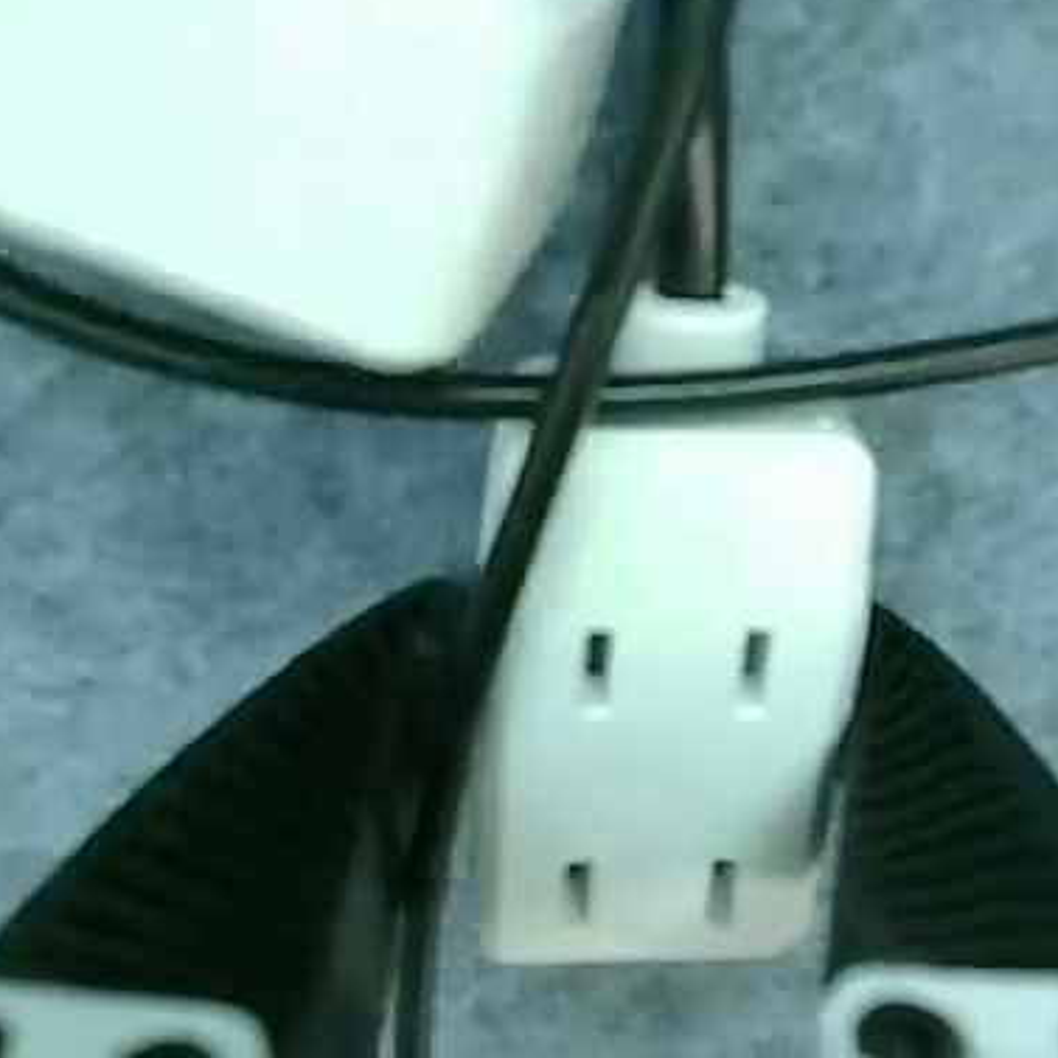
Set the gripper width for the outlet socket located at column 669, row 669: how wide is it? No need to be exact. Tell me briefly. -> 0.03 metres or so.
